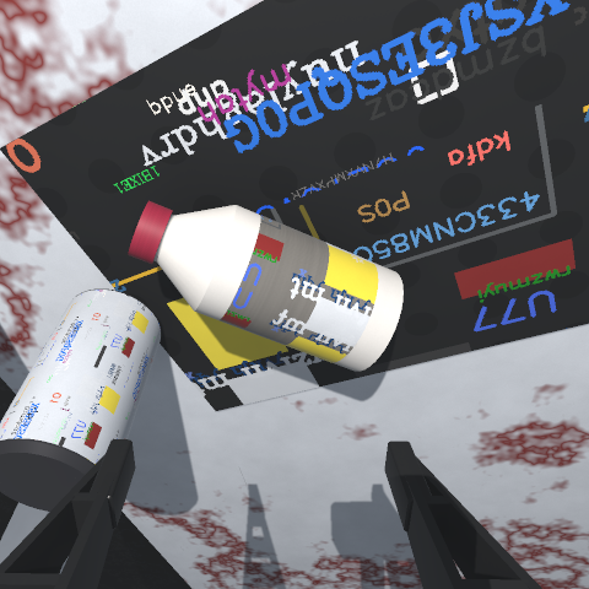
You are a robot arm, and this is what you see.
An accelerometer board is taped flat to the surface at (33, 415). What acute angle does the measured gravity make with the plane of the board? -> 0°.
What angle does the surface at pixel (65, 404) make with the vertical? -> 0°.
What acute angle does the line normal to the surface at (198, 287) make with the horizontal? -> 58°.
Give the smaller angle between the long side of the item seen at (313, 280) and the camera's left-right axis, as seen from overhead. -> 26°.
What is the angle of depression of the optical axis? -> 50°.
